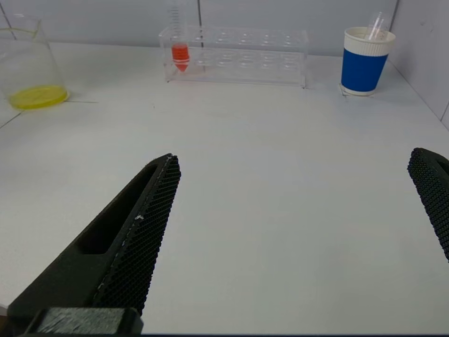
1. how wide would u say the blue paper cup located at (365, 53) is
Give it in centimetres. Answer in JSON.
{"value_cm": 6.2}
